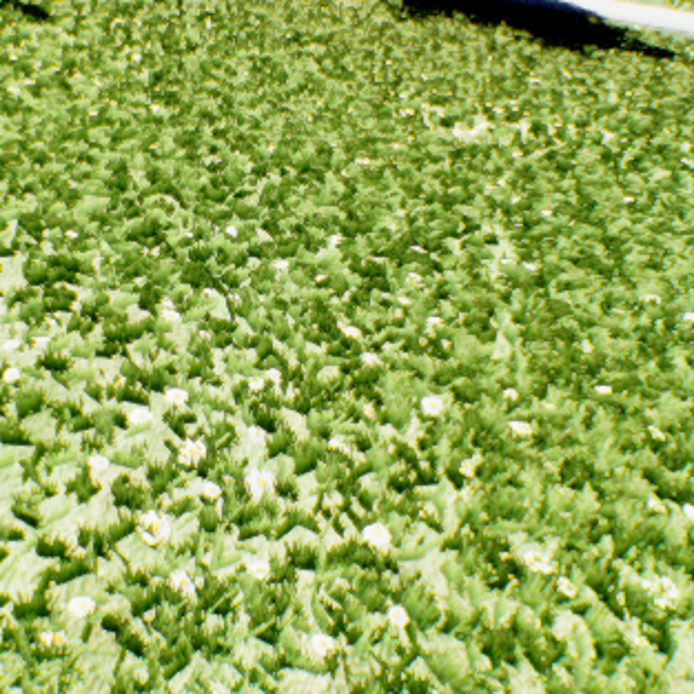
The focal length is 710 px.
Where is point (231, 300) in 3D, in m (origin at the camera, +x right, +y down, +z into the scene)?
(-0.50, -0.21, 2.97)

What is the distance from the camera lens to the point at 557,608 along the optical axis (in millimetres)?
2294

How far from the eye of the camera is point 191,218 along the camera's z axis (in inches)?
139

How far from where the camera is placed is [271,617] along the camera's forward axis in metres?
1.93

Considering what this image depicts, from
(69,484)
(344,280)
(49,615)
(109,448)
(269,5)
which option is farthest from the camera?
(269,5)

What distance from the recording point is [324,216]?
12.4ft

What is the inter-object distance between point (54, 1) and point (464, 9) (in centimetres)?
611

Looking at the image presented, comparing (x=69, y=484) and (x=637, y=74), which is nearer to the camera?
(x=69, y=484)

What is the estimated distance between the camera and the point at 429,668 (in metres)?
2.05

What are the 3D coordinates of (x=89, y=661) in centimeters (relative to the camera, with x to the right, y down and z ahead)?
(-64, 76, 179)

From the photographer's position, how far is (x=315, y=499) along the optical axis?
93.4 inches

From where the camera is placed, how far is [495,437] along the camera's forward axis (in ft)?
9.11

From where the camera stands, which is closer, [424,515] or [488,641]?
[488,641]

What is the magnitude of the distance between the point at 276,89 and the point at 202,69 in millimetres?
685

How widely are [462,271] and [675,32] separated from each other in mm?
10025

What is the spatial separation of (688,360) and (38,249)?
2.98 meters

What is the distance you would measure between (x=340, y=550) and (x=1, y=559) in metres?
0.95

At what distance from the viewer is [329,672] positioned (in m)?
1.96

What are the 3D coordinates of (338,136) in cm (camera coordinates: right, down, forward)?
(-8, -145, 475)

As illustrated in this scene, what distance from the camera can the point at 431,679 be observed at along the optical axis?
203 cm

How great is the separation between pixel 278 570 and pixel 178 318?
117 cm

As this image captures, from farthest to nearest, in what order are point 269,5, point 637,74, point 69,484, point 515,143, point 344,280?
point 637,74, point 269,5, point 515,143, point 344,280, point 69,484

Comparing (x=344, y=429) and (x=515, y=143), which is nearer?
(x=344, y=429)
